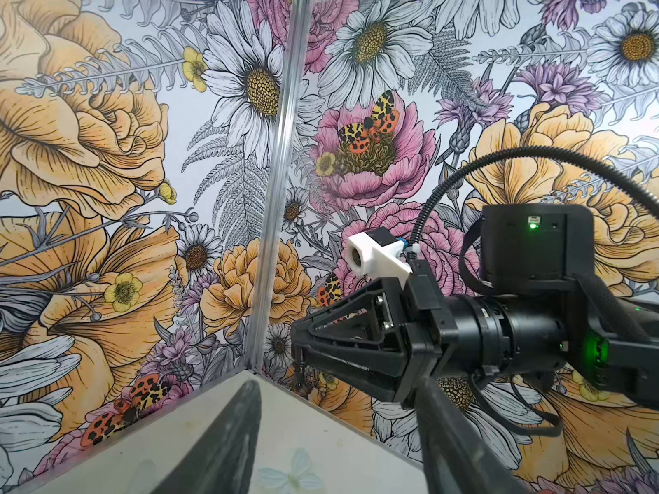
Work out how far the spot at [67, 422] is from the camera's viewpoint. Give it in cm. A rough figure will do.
48 centimetres.
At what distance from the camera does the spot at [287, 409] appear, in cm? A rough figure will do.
66 centimetres.
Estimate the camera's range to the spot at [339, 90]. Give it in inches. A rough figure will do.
27 inches.
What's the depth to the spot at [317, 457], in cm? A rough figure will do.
55 centimetres.
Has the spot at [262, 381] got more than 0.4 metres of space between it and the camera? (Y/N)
Y.
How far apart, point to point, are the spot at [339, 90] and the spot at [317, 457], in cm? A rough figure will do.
77 centimetres.
